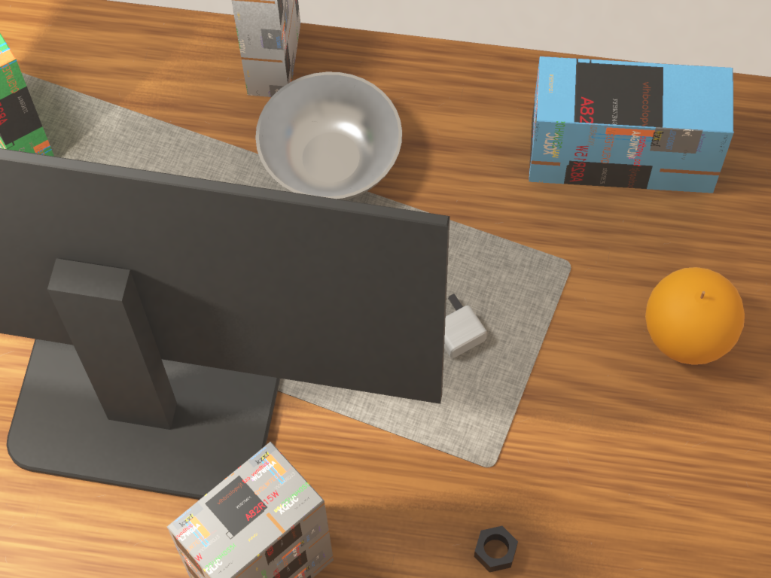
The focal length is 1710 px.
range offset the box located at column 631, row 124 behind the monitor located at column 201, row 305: 0.20 m
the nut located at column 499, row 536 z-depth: 1.42 m
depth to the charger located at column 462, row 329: 1.49 m
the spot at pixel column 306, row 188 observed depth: 1.56 m
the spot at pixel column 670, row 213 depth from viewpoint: 1.56 m
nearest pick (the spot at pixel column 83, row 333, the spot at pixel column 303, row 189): The spot at pixel column 83, row 333
